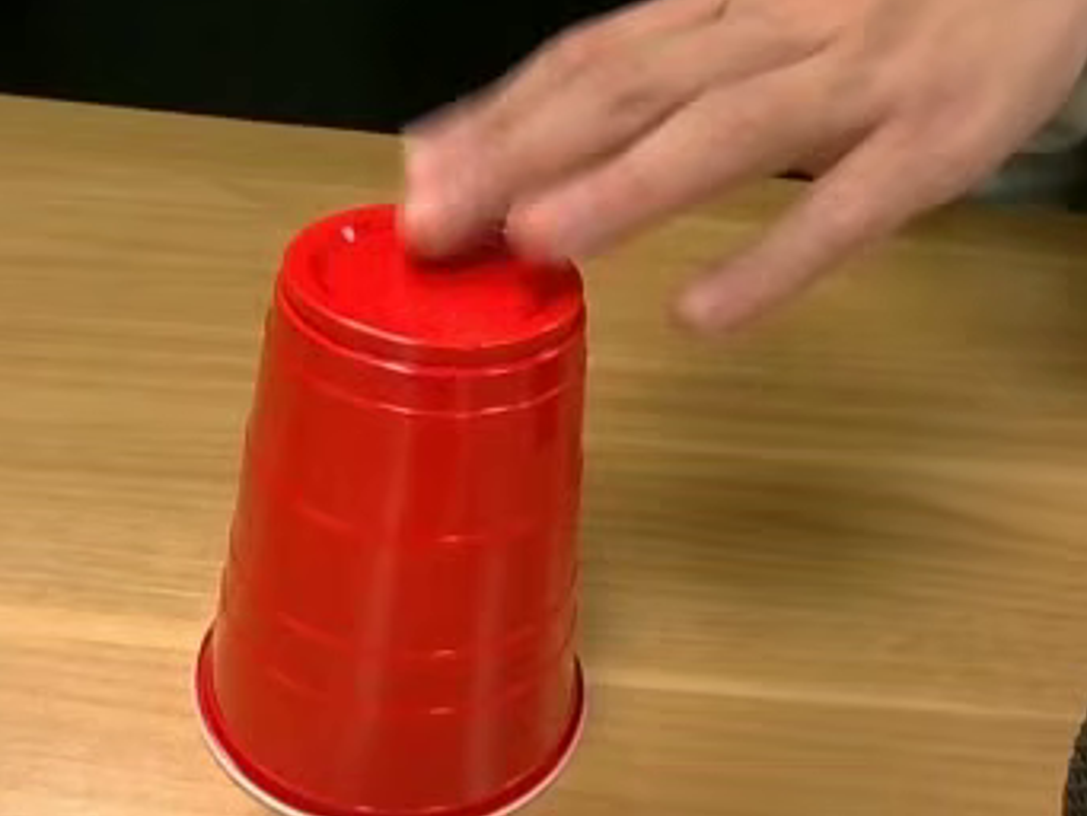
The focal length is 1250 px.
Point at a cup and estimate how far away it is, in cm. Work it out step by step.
Position in the image: (387, 683)
Edges: (235, 519), (576, 522)
Apparent size = √((576 − 235)² + (522 − 519)²) = 341 px
Real size ≈ 7.1 cm
Distance from the camera = focal length × real size / apparent size = 1250 × 7.1 / 341 = 26.0 cm
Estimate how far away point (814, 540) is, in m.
0.371
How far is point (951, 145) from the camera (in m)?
0.254
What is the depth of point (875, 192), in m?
0.252
